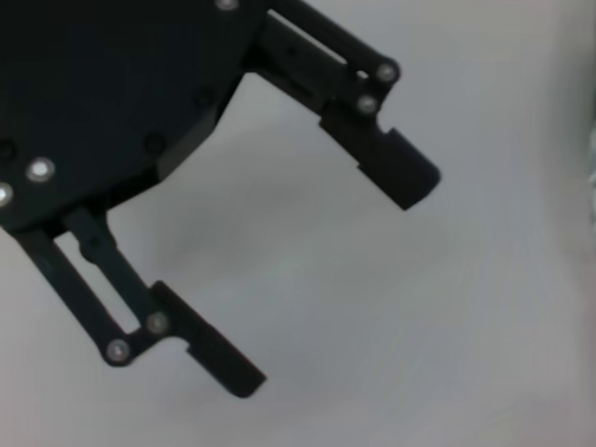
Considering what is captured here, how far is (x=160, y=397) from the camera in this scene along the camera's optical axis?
0.229m

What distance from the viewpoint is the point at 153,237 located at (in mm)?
252

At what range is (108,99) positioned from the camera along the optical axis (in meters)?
0.135

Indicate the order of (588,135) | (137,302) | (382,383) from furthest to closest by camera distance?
(588,135) → (382,383) → (137,302)

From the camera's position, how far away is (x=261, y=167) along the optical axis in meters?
0.259

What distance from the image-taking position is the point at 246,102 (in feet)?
0.891

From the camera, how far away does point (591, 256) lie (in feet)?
0.767

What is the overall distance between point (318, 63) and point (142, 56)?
1.48 inches

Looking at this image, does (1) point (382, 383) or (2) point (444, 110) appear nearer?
(1) point (382, 383)

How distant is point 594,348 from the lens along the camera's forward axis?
22.2 cm

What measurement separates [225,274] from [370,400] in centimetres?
6.4

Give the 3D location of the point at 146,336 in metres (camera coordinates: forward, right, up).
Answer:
(0.138, -0.029, -0.022)

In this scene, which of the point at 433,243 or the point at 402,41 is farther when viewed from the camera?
the point at 402,41

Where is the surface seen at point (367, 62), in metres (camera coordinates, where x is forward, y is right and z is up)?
(0.153, 0.015, 0.034)

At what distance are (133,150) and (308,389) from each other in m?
0.117

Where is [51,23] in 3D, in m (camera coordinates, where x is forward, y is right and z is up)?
(0.135, -0.046, 0.037)

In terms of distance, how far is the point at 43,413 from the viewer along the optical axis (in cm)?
23.1

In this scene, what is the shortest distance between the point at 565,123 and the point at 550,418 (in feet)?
0.339

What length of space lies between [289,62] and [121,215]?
0.411ft

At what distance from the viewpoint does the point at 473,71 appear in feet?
0.877

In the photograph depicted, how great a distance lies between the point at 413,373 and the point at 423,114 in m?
0.095

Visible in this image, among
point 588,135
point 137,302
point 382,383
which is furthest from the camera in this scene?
point 588,135

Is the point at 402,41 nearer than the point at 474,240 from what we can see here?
No
